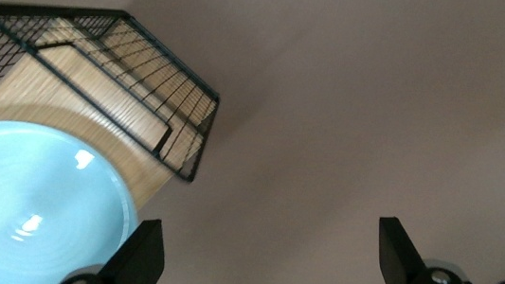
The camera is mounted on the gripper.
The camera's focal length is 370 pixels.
* **TCP to the plate located at column 62, row 207 along tool axis:** 5.7 in
* **the plate located at column 62, row 207 left or right of hand:** Left
